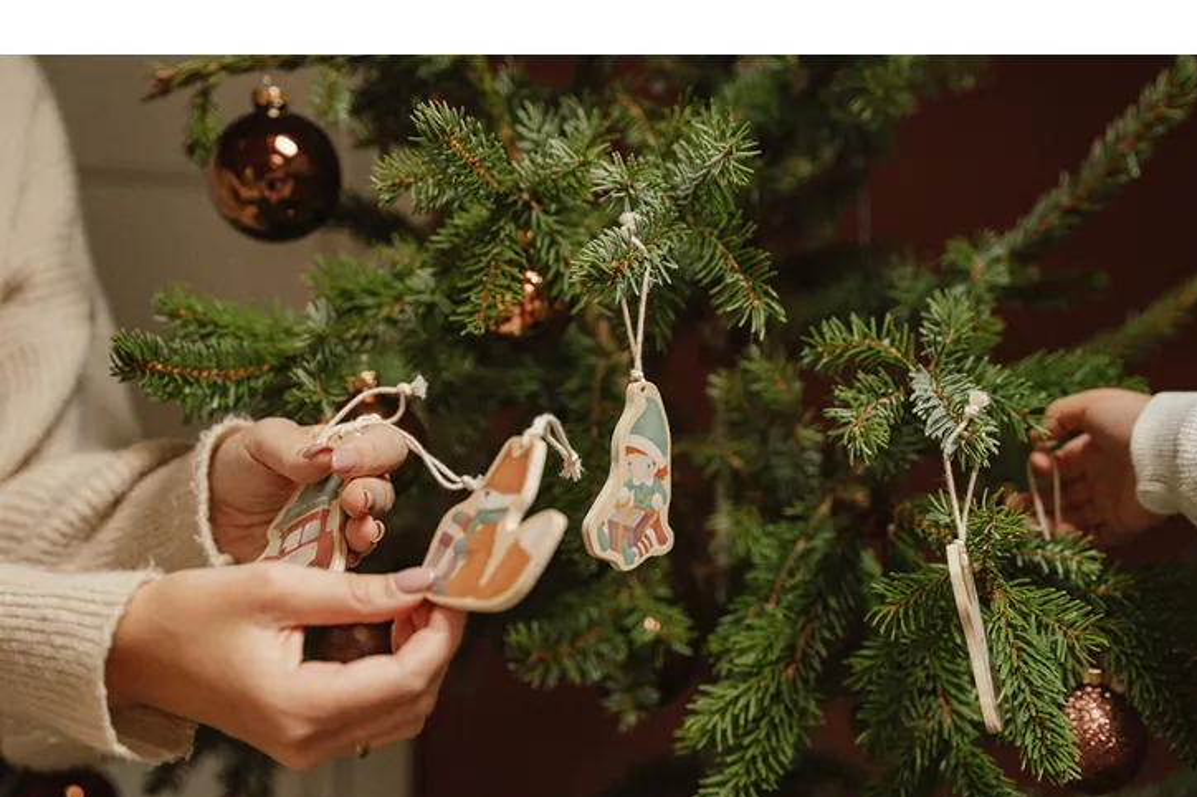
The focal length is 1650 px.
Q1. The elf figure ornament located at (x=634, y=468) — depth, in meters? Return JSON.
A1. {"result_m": 0.69}

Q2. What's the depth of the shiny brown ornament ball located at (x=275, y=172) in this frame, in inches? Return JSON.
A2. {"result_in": 32}

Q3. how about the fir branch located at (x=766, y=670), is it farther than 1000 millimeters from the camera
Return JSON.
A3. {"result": false}

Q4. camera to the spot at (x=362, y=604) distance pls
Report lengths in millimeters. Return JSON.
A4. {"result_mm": 659}

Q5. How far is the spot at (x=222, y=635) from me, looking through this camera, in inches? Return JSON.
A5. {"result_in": 26}

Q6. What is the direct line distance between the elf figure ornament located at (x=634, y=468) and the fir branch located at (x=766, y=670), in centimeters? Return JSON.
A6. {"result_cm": 14}

